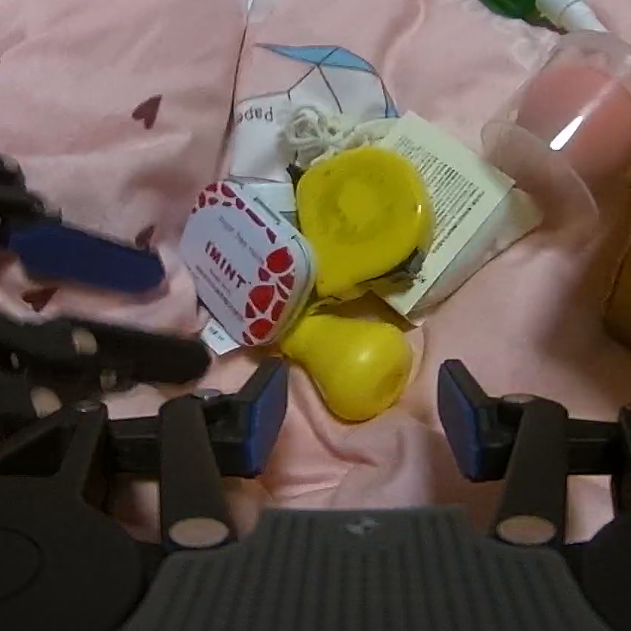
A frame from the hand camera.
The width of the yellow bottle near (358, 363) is 4 centimeters.
